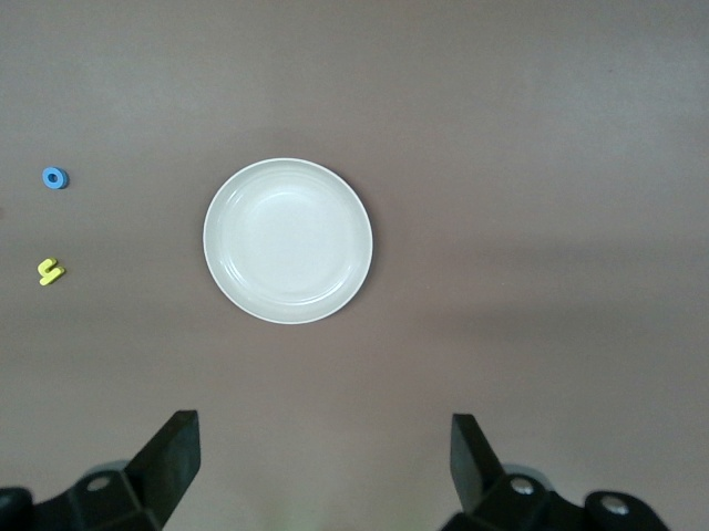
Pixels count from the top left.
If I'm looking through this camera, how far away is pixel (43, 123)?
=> I'd estimate 496 millimeters.
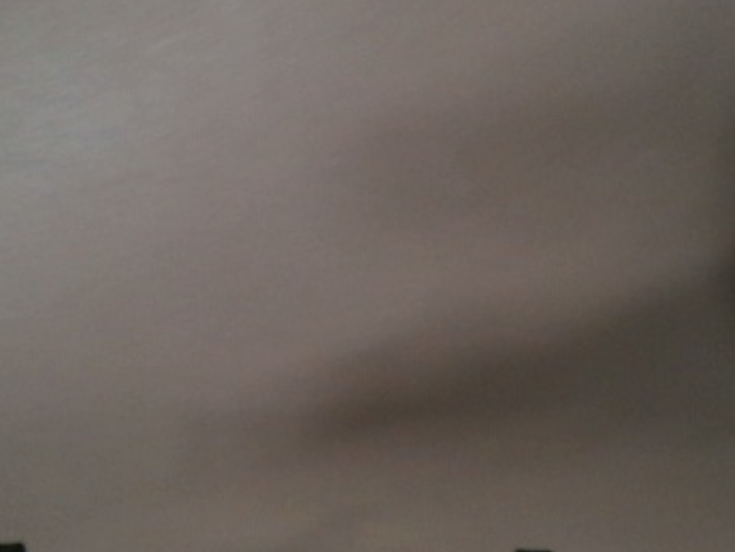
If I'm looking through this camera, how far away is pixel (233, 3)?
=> I'd estimate 210 millimeters.
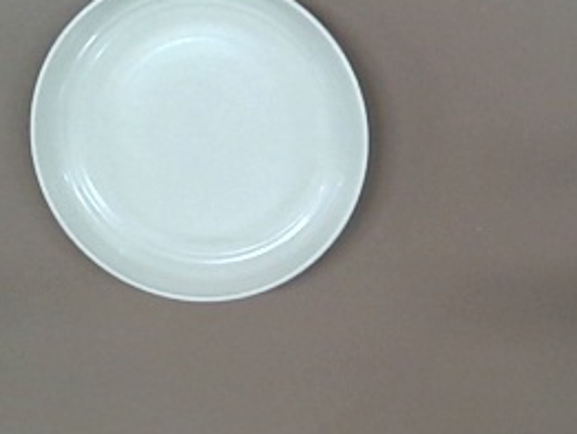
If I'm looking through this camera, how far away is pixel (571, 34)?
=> I'd estimate 492 millimeters.
